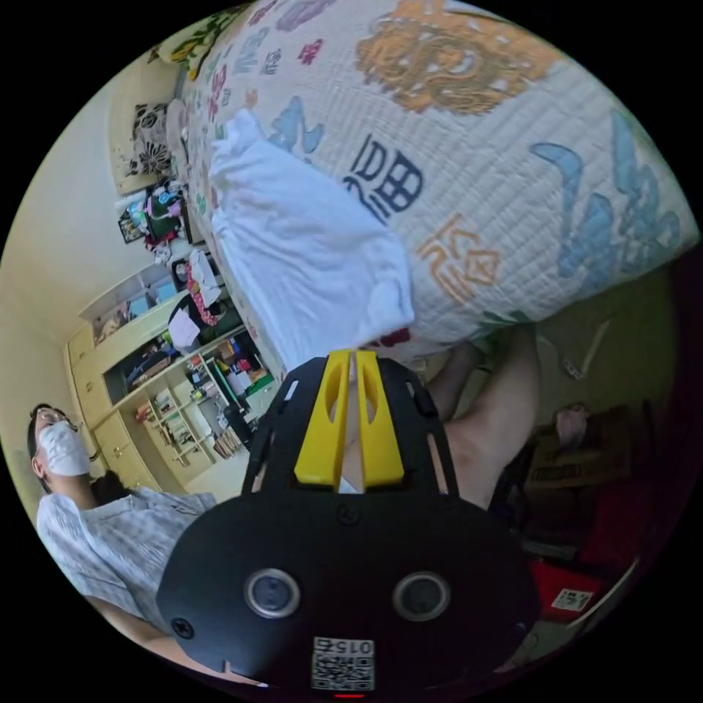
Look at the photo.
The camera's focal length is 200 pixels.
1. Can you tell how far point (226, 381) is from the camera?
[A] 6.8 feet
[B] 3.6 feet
A
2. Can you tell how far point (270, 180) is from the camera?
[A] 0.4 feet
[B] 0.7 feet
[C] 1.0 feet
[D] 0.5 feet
D
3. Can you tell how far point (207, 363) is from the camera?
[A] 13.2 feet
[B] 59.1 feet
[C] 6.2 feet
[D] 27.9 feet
C
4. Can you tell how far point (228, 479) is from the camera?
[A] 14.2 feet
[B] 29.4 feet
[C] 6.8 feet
C
